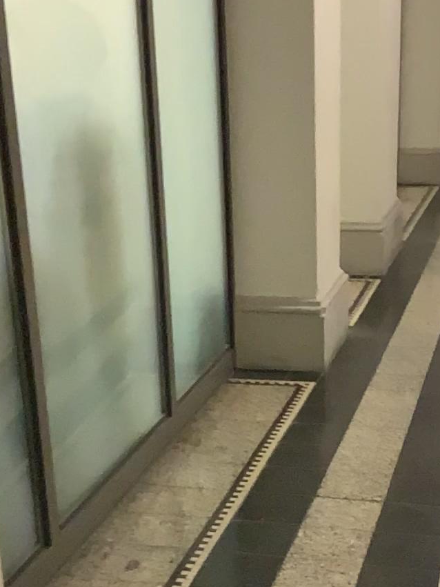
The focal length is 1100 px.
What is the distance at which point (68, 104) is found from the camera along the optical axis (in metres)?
2.86

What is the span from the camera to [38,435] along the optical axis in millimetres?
2677

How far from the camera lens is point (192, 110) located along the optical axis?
4.14m

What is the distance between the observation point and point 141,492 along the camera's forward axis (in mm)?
3262

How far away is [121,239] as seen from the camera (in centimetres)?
324

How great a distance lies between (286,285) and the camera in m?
4.38

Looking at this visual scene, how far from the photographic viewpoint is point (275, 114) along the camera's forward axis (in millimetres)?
4245

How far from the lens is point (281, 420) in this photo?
388 cm

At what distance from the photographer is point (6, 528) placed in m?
2.61
